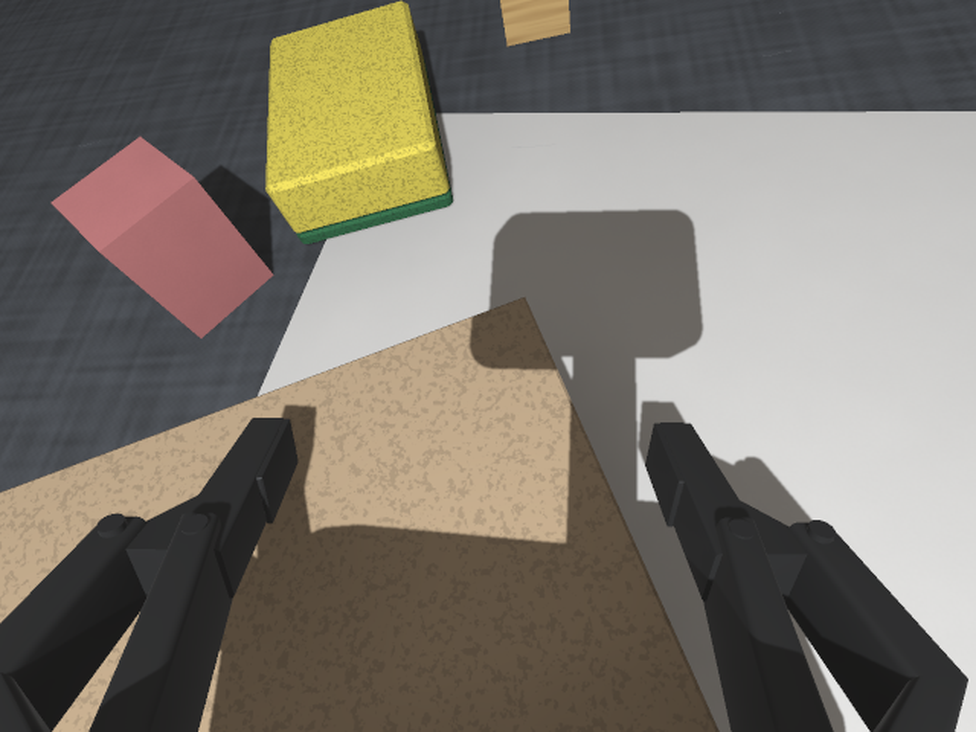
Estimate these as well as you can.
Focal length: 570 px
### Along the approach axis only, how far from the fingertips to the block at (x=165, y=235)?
0.073 meters or so.

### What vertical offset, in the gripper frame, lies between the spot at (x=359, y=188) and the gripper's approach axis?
Nudge it 0.036 meters up.

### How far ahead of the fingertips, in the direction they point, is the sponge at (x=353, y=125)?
0.120 meters.

